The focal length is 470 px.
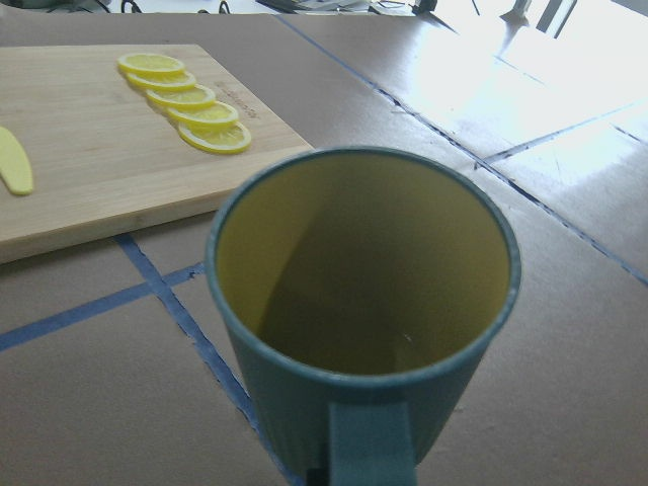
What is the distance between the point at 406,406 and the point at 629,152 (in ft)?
2.53

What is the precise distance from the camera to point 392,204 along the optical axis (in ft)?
0.47

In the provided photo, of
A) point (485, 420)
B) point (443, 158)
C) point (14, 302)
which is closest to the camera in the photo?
point (14, 302)

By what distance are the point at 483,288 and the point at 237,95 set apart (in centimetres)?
38.3

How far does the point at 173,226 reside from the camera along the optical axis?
0.32 meters

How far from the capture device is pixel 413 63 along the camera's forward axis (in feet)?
2.38

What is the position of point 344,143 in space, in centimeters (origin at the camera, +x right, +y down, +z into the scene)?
(2.1, -10.4, 47.9)

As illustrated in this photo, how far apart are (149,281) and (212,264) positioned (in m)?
0.19

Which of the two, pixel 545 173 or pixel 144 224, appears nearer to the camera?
pixel 144 224

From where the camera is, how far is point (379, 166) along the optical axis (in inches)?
5.50

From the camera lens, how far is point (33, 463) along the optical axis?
7.76 inches

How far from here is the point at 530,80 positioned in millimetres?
840

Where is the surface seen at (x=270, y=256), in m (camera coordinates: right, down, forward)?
(-0.017, 0.003, 0.147)

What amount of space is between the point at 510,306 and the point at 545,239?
38.3cm

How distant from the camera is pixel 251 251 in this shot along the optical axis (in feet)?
0.46

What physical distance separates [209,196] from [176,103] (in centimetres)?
11.2

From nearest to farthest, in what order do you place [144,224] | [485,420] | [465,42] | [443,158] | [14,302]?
[14,302] → [485,420] → [144,224] → [443,158] → [465,42]

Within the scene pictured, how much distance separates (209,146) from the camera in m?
0.37

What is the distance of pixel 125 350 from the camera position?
24.6 centimetres

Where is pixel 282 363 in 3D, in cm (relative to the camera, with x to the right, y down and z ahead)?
(-0.8, 2.3, 9.4)

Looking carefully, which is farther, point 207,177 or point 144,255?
point 207,177

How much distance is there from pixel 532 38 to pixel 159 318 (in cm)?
115.9

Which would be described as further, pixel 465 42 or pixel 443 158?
pixel 465 42
